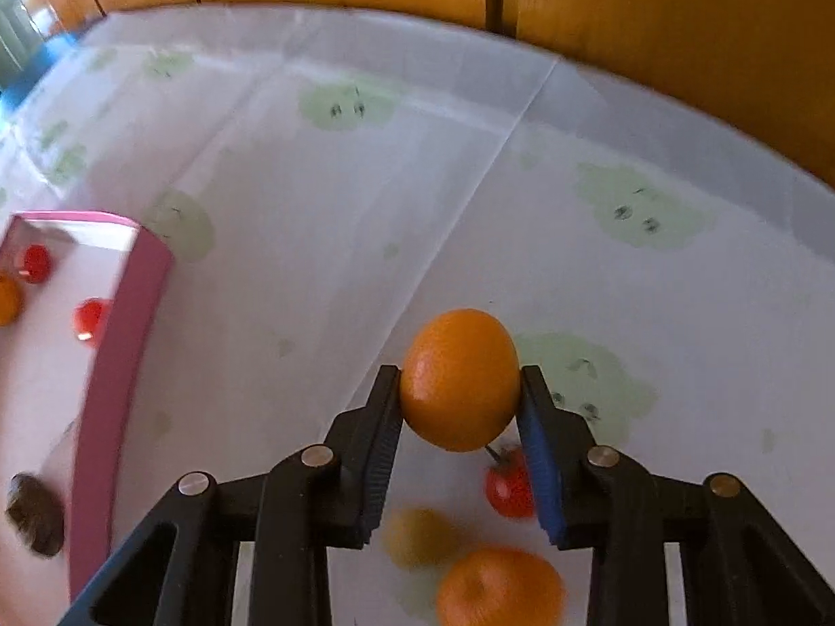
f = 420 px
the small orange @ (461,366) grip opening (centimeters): 3.1
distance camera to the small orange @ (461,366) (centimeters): 10.2
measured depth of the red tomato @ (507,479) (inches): 4.8
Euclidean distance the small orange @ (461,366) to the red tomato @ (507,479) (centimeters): 5.0
